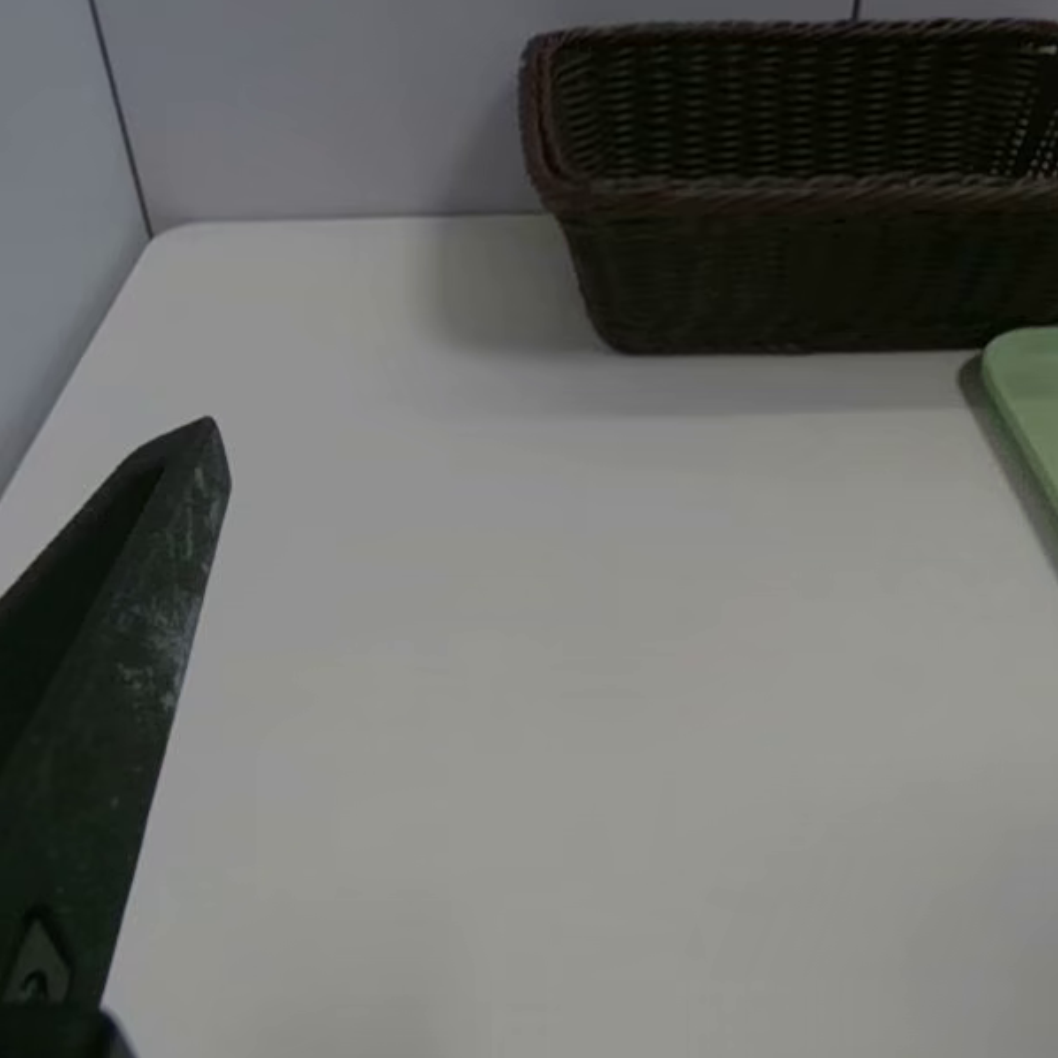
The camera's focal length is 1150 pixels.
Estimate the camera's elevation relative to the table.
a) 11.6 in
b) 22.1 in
a)
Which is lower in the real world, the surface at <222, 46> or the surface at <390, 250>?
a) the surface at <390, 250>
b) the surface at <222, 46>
a)
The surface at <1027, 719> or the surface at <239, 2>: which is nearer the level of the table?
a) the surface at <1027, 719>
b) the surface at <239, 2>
a)
